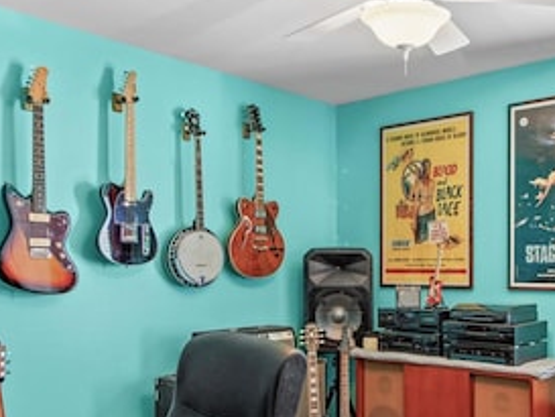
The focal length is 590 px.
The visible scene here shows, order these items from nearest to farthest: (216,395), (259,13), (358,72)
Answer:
1. (216,395)
2. (259,13)
3. (358,72)

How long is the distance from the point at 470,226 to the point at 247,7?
68.3 inches

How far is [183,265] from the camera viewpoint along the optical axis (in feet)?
11.3

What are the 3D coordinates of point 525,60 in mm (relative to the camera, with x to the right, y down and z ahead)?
(1385, -831, 3204)

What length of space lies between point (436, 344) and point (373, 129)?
1619mm

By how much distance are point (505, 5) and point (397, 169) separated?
1.50m

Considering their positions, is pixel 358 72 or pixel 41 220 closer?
pixel 41 220

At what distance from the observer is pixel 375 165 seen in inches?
160

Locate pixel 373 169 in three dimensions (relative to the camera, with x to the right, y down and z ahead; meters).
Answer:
(0.67, -0.26, 4.07)

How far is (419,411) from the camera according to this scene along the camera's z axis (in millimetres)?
3106

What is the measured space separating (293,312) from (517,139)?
184cm

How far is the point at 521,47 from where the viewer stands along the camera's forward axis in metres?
3.02

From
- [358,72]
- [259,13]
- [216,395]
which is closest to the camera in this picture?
[216,395]

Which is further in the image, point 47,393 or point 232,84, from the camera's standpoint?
point 232,84

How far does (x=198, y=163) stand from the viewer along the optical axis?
3.57m

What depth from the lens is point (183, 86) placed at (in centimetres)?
362

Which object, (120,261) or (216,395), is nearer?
(216,395)

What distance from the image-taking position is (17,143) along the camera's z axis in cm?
305

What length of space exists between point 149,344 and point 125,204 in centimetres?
75

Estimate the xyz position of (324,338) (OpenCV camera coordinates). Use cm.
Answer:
(31, 84, 376)

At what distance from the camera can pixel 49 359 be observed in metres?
3.02

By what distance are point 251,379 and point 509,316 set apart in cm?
177

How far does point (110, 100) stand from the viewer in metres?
3.34
